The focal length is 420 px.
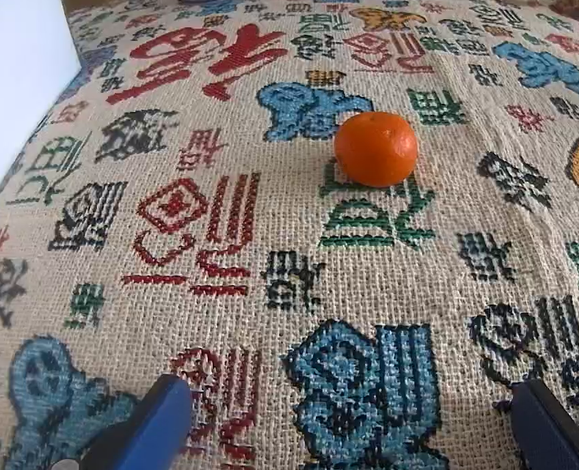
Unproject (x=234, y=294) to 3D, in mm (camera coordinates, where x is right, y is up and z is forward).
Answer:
(-18, -20, 139)

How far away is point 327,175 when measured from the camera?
174 millimetres

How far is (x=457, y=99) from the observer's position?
207mm

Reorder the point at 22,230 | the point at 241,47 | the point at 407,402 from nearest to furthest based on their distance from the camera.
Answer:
the point at 407,402 < the point at 22,230 < the point at 241,47

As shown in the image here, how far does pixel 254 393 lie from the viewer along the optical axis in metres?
0.116

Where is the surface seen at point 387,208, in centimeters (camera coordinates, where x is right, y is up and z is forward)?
(3.7, 1.0, 15.9)

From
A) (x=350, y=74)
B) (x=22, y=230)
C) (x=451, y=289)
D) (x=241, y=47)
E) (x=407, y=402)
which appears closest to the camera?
(x=407, y=402)

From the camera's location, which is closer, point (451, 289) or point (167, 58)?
point (451, 289)

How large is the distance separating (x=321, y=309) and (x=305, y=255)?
0.022 m

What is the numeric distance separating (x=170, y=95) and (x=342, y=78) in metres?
0.101

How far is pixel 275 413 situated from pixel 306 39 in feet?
0.807

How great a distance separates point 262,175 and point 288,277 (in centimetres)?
5.4

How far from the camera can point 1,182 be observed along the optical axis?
20.3cm

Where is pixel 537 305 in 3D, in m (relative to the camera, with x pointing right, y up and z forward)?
(0.082, -0.023, 0.122)

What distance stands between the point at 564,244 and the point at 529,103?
110 millimetres

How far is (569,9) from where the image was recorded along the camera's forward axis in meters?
0.326

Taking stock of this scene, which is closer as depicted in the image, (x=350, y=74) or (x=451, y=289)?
(x=451, y=289)

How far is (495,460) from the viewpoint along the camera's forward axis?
9.3 centimetres

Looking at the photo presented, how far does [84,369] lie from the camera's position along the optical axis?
125mm

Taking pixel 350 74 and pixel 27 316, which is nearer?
pixel 27 316

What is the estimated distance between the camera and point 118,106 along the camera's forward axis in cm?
23.6

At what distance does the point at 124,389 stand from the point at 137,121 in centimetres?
15.5

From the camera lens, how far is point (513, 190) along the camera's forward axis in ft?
0.515
